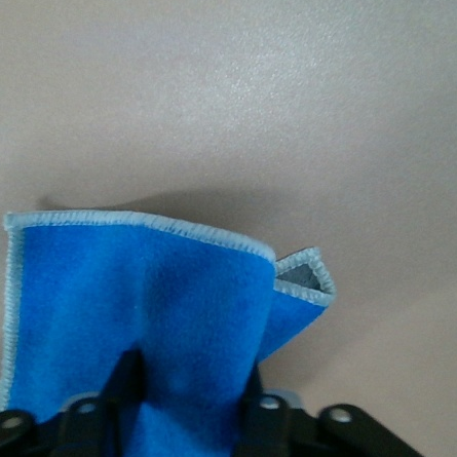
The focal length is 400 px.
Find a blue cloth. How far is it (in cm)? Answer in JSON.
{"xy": [103, 283], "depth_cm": 15.3}
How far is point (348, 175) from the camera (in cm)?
17.4
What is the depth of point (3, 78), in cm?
15.8
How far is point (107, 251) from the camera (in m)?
0.152
